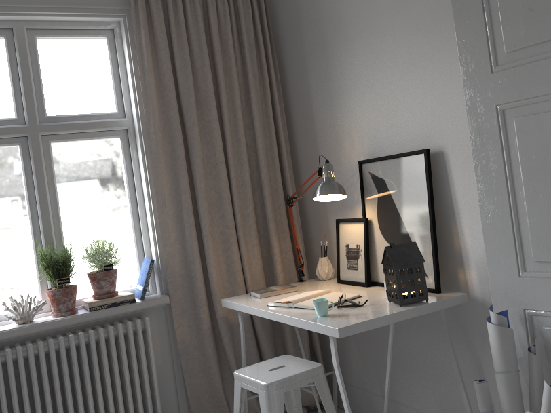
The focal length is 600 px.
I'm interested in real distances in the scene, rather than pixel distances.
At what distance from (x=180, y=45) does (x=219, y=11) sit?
34 centimetres

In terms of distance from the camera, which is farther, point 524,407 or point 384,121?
point 384,121

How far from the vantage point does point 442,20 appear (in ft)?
8.00

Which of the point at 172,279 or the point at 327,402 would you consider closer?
the point at 327,402

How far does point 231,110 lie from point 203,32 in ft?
1.51

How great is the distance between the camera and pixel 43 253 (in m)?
2.97

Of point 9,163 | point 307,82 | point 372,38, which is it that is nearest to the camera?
point 372,38

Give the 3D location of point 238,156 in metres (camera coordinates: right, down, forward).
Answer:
(-0.21, -0.28, 3.43)

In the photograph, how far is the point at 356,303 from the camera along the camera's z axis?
254 centimetres

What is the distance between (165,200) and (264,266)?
70 centimetres

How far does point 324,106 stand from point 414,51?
0.76 meters

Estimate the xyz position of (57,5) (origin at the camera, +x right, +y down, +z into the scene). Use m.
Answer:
(-1.12, -1.03, 3.07)

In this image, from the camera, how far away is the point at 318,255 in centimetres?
354

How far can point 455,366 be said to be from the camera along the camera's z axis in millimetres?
2537

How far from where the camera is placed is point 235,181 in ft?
11.1

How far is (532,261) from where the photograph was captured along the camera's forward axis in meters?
2.07

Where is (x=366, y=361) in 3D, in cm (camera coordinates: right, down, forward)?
(49, 83, 325)

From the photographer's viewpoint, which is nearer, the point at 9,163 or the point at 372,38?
the point at 372,38

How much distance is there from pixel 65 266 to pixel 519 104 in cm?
221

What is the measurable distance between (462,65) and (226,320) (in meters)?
1.83

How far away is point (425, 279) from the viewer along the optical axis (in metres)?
2.41

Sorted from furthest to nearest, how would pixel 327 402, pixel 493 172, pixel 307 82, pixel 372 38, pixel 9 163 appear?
pixel 307 82 → pixel 9 163 → pixel 372 38 → pixel 327 402 → pixel 493 172

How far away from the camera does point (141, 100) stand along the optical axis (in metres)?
3.26
